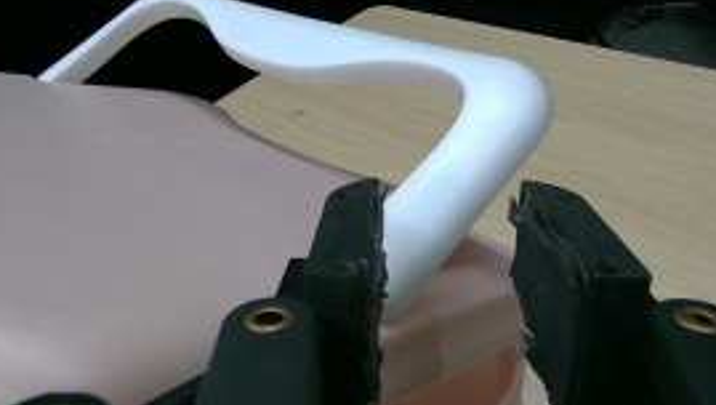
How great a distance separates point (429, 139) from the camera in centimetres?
48.5

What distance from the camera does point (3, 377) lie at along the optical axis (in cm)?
9.0

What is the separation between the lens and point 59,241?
0.444 feet

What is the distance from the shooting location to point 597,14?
1716mm

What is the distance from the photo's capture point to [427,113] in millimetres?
516

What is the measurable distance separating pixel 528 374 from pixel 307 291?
0.265 meters

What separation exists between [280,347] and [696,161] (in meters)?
0.412

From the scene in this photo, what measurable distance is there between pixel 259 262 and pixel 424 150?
352mm

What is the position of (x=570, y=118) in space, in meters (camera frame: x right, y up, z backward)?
(0.174, 0.069, -0.460)

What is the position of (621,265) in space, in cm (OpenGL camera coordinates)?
(3.4, -0.8, -7.3)

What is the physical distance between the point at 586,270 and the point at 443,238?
3.8 centimetres

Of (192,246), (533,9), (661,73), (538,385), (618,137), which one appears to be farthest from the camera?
(533,9)

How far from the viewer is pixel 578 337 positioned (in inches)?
2.89

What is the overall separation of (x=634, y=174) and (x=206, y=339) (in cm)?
37.3

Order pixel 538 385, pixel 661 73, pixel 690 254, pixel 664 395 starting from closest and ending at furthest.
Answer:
pixel 664 395, pixel 538 385, pixel 690 254, pixel 661 73

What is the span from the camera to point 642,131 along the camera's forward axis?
42.8cm

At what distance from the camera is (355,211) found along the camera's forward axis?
0.090m

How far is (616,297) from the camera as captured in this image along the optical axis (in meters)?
0.071

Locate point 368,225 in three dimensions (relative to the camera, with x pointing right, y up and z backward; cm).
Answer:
(0.2, -0.3, -8.6)

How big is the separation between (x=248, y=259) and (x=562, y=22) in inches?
66.84

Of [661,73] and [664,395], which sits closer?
[664,395]

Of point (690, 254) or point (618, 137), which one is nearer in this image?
point (690, 254)

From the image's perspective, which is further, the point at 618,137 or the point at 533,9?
the point at 533,9
